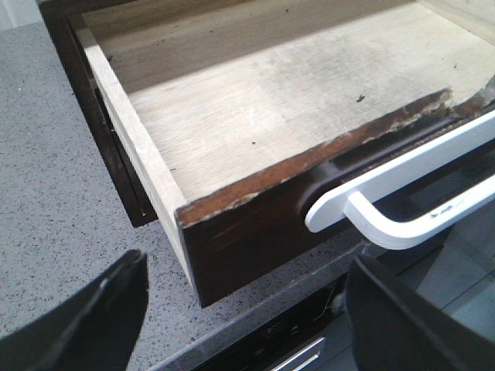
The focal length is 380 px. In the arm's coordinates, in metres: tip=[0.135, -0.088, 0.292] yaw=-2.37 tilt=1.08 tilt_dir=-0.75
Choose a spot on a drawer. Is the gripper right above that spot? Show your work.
Drawer: at (255, 233)
Going straight down, the gripper lands at: (255, 361)
Offset right in the image ≈ 0.002 m
Offset up in the image ≈ 0.035 m
Image right, in the arm's axes = (cos(yaw), sin(yaw)) = (cos(-2.37), sin(-2.37)) = (-0.717, -0.697)
Image up, in the arm's axes = (-sin(yaw), cos(yaw)) = (0.697, -0.717)
Move = offset right · image right + offset up · image up = 0.002 · (-0.717, -0.697) + 0.035 · (0.697, -0.717) = (0.023, -0.026) m
New position = tip + move = (0.135, -0.088) + (0.023, -0.026) = (0.158, -0.114) m
Distance to move = √(0.023² + (-0.026)²) = 0.035 m
Lined up (within 0.02 m)? 0.035 ≥ 0.02, so no
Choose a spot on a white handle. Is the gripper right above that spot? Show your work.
White handle: at (407, 231)
Going straight down, the gripper lands at: (255, 361)
Offset right in the image ≈ 0.066 m
Offset up in the image ≈ 0.036 m
Image right, in the arm's axes = (cos(yaw), sin(yaw)) = (cos(-2.37), sin(-2.37)) = (-0.717, -0.697)
Image up, in the arm's axes = (-sin(yaw), cos(yaw)) = (0.697, -0.717)
Move = offset right · image right + offset up · image up = 0.066 · (-0.717, -0.697) + 0.036 · (0.697, -0.717) = (-0.022, -0.072) m
New position = tip + move = (0.135, -0.088) + (-0.022, -0.072) = (0.113, -0.160) m
Distance to move = √((-0.022)² + (-0.072)²) = 0.075 m
Lined up (within 0.02 m)? 0.075 ≥ 0.02, so no
